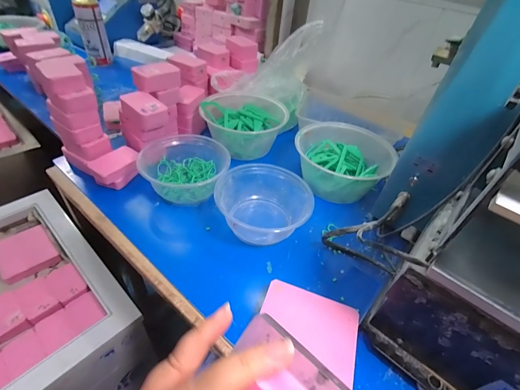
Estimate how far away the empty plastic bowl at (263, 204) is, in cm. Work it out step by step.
Edges: (214, 200), (314, 200)
Real size ~ 14.7 cm
Size in the image = 314 - 214 = 100 px
Focal length ~ 280 px
Distance from the camera = focal length * real size / size in the image = 280 * 14.7 / 100 = 41.2 cm
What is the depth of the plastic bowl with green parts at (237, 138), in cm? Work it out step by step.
Edges: (200, 115), (289, 115)
Real size ~ 18.0 cm
Size in the image = 289 - 200 = 89 px
Distance from the camera = focal length * real size / size in the image = 280 * 18.0 / 89 = 56.6 cm
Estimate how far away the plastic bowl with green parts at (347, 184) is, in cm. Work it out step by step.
Edges: (299, 158), (398, 158)
Real size ~ 17.2 cm
Size in the image = 398 - 299 = 99 px
Distance from the camera = focal length * real size / size in the image = 280 * 17.2 / 99 = 48.6 cm
